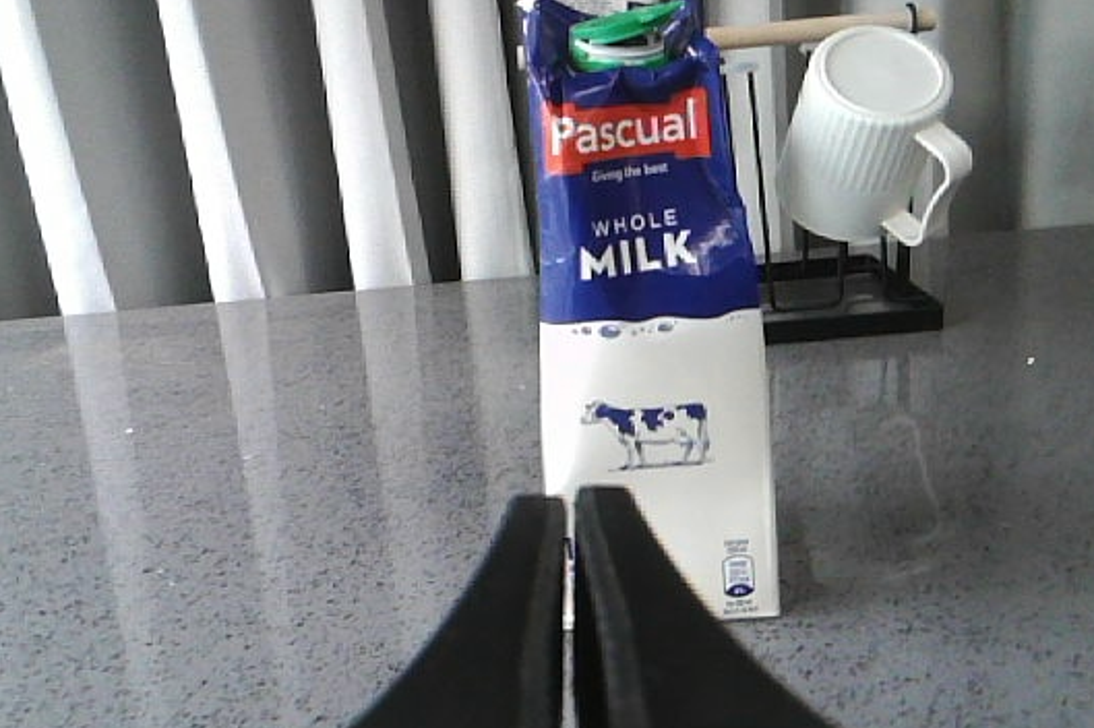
<question>I need the width of the cup at (x=865, y=129).
A) 98 millimetres
B) 198 millimetres</question>
<answer>A)</answer>
